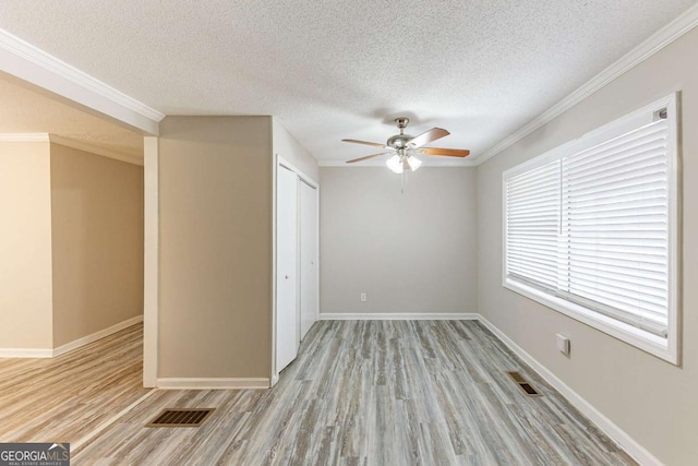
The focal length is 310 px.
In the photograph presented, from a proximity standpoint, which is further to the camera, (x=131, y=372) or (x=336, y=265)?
(x=336, y=265)

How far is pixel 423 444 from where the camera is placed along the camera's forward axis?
208 centimetres

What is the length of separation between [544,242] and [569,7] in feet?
7.13

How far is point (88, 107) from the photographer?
2.31 meters

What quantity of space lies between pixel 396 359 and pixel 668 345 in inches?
89.8

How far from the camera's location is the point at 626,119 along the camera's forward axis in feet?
6.68

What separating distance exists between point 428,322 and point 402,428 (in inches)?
108

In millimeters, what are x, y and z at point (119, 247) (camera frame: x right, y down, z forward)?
(-3333, 206, 4547)

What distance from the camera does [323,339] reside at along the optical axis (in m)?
4.15

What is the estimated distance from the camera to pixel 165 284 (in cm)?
291

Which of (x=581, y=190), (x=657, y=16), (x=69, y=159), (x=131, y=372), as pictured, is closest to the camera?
(x=657, y=16)

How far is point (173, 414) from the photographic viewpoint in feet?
8.13

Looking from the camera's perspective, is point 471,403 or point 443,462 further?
point 471,403

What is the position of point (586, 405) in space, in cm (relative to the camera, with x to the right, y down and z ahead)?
(181, 131, 238)

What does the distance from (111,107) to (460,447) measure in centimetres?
356

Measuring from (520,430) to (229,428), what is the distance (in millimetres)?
2096

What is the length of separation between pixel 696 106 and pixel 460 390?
2.49 m

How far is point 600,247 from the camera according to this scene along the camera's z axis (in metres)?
2.33

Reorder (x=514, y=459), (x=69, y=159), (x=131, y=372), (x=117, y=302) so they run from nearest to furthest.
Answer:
(x=514, y=459) → (x=131, y=372) → (x=69, y=159) → (x=117, y=302)

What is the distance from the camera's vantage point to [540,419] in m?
2.35

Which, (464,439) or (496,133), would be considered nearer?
(464,439)

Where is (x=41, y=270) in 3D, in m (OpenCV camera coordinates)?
(-3.55, 0.43, 3.62)

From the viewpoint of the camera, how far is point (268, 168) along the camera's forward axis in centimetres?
292
